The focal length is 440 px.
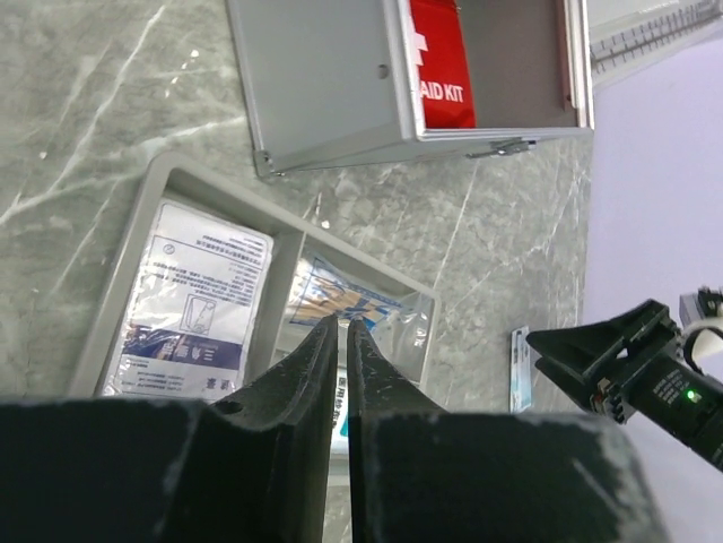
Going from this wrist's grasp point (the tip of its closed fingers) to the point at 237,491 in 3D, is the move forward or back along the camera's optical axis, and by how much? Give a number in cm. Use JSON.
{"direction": "back", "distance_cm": 10.8}

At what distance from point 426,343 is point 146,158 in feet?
0.74

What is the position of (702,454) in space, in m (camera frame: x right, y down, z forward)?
(0.273, 0.143, 0.348)

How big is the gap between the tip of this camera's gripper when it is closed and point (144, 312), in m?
0.10

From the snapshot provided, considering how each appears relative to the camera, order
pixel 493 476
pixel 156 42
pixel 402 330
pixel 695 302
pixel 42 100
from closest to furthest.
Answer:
pixel 493 476, pixel 42 100, pixel 156 42, pixel 402 330, pixel 695 302

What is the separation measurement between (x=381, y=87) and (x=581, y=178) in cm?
63.4

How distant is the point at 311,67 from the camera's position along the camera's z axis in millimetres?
218

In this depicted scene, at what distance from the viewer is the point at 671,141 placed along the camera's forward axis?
0.72 m

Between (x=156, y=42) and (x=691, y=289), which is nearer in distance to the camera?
(x=156, y=42)

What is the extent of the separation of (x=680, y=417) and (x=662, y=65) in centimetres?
66.4

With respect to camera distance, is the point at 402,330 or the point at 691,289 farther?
the point at 691,289

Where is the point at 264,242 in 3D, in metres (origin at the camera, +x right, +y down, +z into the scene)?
(-0.051, -0.017, 0.239)

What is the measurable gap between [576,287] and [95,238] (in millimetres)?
691

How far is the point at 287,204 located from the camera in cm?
28.2

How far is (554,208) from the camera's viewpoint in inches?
24.65

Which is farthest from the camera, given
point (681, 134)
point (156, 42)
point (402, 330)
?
point (681, 134)

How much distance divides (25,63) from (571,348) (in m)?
0.45

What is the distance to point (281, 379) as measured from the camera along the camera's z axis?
0.09m

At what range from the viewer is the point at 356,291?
0.28m

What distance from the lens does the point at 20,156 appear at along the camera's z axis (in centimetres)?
18.2

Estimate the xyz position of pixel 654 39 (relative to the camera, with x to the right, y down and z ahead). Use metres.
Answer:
(0.301, -0.240, 0.447)

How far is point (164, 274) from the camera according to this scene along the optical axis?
201mm

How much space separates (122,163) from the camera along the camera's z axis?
21.0 centimetres

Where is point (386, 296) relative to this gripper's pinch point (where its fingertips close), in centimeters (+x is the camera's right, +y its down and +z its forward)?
(2.4, -0.2, 14.9)

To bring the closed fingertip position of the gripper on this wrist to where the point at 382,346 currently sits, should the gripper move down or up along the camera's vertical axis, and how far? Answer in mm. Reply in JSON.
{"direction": "down", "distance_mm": 36}

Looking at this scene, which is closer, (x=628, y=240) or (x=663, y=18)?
(x=663, y=18)

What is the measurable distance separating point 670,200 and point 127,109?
785 millimetres
